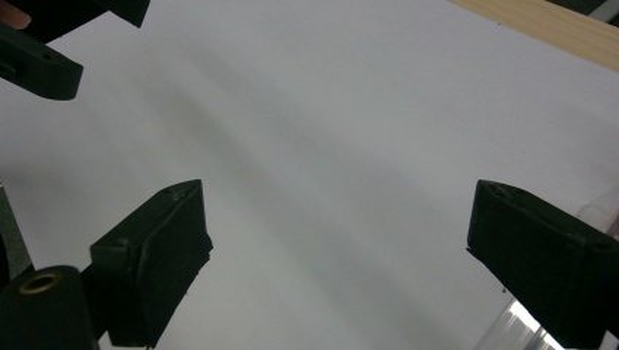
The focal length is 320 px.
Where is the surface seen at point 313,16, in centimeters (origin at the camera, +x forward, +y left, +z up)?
(38.7, -0.5, 19.3)

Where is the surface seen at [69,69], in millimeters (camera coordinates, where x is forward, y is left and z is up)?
(136, 103, 45)

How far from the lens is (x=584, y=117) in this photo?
275 millimetres

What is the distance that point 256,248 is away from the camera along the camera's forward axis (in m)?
0.251

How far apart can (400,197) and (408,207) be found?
1.0 centimetres

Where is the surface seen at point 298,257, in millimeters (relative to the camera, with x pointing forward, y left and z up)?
(244, 8, -64)

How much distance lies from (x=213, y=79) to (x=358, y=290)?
26.7cm

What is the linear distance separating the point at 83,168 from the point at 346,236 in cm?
26.5

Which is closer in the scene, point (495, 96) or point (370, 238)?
point (370, 238)

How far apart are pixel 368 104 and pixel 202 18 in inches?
10.18

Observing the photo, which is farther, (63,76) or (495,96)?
(495,96)

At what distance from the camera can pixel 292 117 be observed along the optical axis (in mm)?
313

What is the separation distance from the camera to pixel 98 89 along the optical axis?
0.365 meters

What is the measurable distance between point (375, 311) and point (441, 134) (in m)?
0.162

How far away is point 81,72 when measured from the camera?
0.141 meters

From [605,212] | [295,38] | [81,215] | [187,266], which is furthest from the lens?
[295,38]

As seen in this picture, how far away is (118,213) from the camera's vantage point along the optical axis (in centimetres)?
28.1

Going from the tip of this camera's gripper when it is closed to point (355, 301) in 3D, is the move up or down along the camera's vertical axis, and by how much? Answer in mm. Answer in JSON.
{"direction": "down", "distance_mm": 83}

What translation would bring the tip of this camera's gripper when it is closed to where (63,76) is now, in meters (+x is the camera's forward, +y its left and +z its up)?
(0.023, 0.115, 0.049)

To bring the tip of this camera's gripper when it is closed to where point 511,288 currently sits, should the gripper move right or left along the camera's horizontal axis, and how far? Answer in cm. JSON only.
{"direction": "right", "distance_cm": 4.3}

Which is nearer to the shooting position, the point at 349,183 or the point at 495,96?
the point at 349,183

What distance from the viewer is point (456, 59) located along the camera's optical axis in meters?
0.326

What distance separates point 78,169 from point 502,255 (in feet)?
1.187

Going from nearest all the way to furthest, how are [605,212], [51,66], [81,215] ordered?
[51,66] → [605,212] → [81,215]

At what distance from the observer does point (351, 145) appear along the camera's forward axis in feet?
0.949

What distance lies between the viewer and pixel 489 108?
0.291 metres

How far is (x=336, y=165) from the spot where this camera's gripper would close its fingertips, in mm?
169
